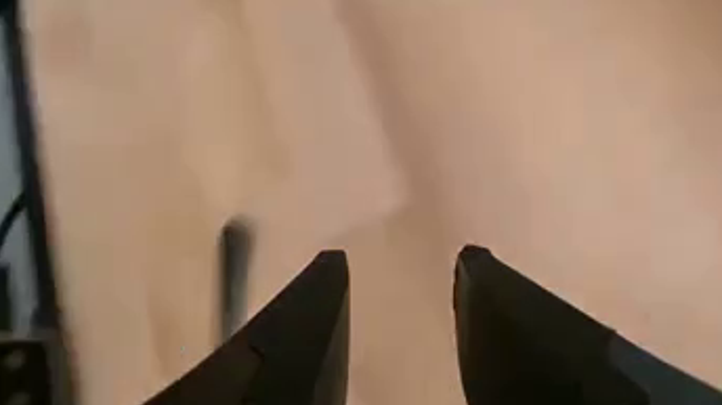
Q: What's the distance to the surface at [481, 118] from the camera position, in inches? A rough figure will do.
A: About 10 in
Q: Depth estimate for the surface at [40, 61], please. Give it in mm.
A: About 388 mm
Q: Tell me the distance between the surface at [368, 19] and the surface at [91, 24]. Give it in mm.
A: About 178 mm
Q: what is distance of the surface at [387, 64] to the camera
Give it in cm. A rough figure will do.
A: About 28 cm
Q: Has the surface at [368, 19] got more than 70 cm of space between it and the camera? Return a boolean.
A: False
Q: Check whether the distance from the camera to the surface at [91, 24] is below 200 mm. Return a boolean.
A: False
